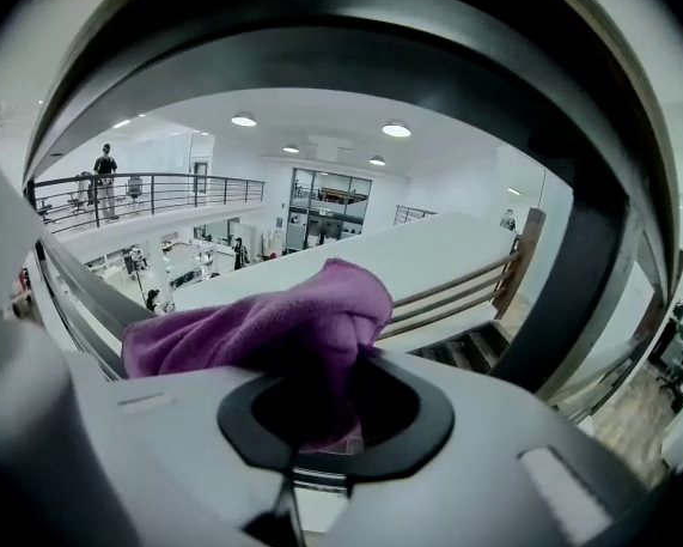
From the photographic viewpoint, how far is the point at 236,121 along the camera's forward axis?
247.2 centimetres

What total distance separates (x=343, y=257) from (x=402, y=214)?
526.7 cm

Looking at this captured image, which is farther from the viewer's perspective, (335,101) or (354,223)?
(354,223)

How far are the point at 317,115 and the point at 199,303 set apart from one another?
514.1 cm

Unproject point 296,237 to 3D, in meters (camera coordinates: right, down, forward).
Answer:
(-2.009, -1.569, 7.676)

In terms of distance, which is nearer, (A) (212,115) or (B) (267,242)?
(A) (212,115)

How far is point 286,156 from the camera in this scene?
5958 mm

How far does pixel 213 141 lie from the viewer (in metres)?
3.512

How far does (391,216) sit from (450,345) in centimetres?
604.0

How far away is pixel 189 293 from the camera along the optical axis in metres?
1.966

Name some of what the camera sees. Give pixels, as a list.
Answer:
- purple cloth [268, 318]

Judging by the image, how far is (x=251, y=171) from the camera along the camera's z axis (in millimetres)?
5748

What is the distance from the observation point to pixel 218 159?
13.048 ft

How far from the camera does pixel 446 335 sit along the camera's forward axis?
1.705m

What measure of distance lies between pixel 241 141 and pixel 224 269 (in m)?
4.785

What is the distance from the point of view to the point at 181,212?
10.185ft

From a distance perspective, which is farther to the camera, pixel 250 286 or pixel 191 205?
pixel 191 205

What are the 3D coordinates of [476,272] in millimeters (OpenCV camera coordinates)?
(1278, 11, 1474)
